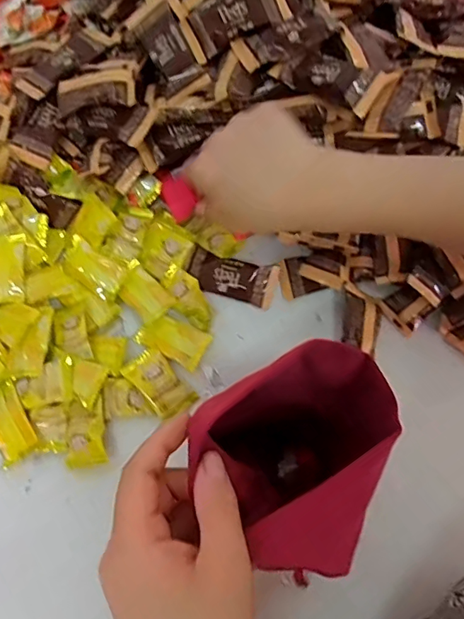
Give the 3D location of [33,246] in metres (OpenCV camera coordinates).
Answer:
(-0.166, -0.053, 0.412)

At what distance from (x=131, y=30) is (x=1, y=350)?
27.5cm

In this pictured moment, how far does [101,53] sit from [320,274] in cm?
26.4

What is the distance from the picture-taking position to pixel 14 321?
38.2 centimetres

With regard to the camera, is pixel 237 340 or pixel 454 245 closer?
pixel 454 245

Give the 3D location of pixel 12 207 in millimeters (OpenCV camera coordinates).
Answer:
(-185, -86, 413)

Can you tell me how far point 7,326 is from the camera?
38.4 centimetres

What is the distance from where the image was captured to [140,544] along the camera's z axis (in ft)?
0.69

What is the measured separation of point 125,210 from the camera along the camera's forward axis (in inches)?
16.63

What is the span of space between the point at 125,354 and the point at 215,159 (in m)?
0.17

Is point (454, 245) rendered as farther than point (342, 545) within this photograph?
Yes

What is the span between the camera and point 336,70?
0.35 metres

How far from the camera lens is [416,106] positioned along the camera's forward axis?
0.37 meters

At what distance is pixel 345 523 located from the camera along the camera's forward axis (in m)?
0.26

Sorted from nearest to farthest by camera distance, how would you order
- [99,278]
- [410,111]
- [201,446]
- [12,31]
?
[201,446] < [410,111] < [99,278] < [12,31]

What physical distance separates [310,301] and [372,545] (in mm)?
191

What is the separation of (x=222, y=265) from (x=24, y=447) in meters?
0.21

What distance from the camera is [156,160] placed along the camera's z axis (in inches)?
16.00

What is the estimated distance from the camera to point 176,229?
40.1cm

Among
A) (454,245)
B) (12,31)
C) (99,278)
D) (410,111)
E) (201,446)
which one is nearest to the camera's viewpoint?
(201,446)

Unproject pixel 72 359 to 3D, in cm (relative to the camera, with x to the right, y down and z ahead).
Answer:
(-12.1, 3.8, 37.3)

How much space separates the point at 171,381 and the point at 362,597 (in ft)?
0.67

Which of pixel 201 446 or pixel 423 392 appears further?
pixel 423 392
